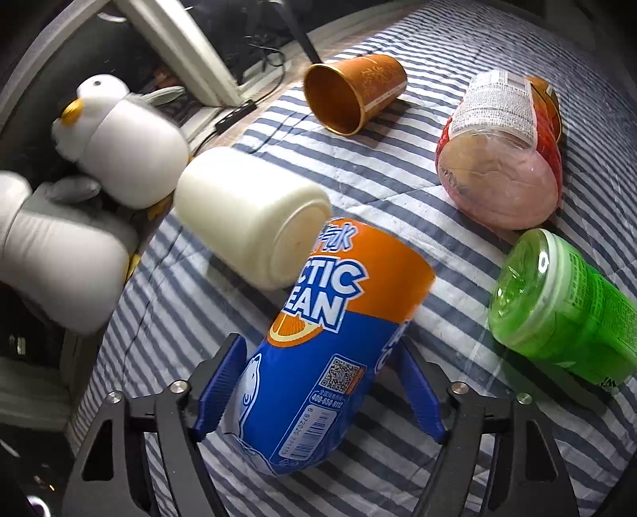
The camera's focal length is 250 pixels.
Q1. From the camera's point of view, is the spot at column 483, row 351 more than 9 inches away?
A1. no

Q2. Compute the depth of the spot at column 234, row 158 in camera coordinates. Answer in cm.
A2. Roughly 14.7 centimetres from the viewpoint.

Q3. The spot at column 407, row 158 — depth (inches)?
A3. That's 7.1 inches.

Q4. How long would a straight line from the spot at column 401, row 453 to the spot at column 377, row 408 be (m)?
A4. ~0.038 metres

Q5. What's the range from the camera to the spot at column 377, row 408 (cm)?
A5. Around 13.3 centimetres.

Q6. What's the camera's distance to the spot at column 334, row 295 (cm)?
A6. It's 9.2 centimetres away.

